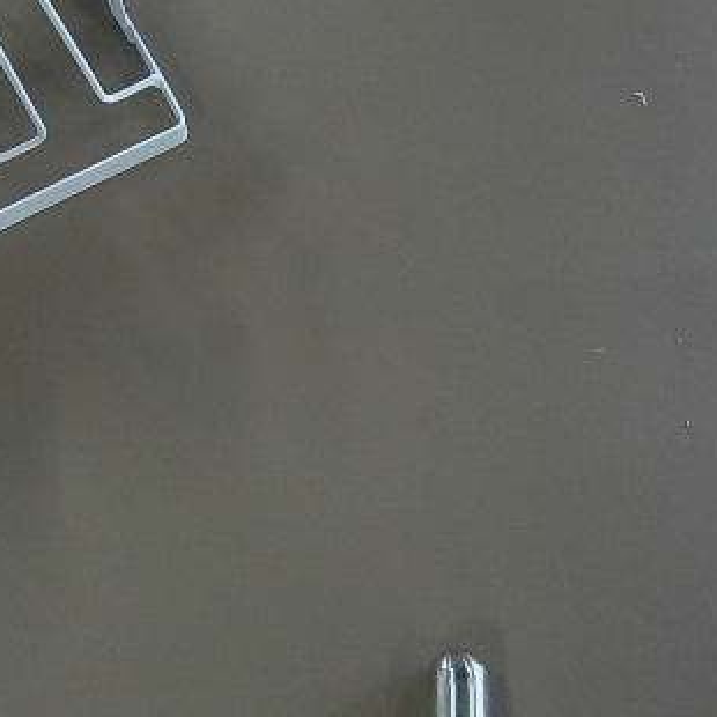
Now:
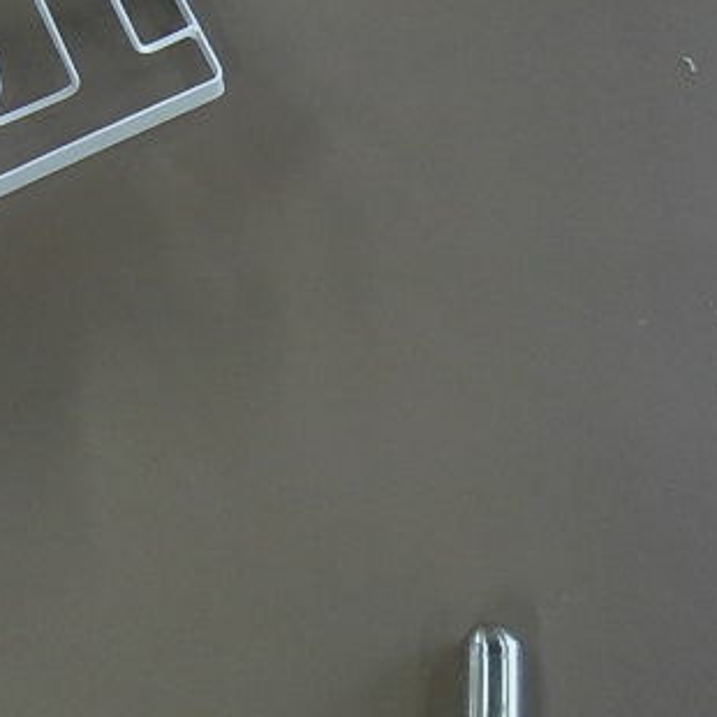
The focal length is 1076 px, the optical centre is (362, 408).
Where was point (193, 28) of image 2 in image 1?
[156, 77]
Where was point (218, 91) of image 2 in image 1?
[182, 136]
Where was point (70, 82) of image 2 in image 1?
[36, 132]
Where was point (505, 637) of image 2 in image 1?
[471, 662]
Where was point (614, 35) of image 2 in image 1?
[565, 72]
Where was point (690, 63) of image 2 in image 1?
[640, 97]
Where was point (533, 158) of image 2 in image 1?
[489, 193]
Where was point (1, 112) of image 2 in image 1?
out of view
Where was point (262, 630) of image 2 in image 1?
[234, 662]
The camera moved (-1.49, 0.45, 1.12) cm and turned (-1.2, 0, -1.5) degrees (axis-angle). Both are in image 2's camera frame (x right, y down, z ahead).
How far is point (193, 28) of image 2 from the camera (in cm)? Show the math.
Match in image 1: (156, 77)
Lens distortion: small
With the camera's turn undone = (156, 77) rotated by (1.2, 0, 1.5) degrees = (164, 47)
Shift in x = 164 − 193 = -29 px
Pixels from centre = 164 − 362 = -198 px
Depth = (focal length × move right − pixels from centre × move ahead) / shift = (1076 × (-1.49) − (-198) × 1.12) / (-29) = (-1603.24 − (-221.76)) / (-29) = -1381.48 / (-29) = 47.6 cm
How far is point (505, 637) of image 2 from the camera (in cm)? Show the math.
Match in image 1: (471, 662)
Lens distortion: small
With the camera's turn undone = (471, 662) rotated by (1.2, 0, 1.5) degrees = (464, 641)
Shift in x = 464 − 505 = -41 px
Pixels from centre = 464 − 362 = 102 px
Depth = (focal length × move right − pixels from centre × move ahead) / shift = (1076 × (-1.49) − 102 × 1.12) / (-41) = (-1603.24 − 114.24) / (-41) = -1717.48 / (-41) = 41.9 cm
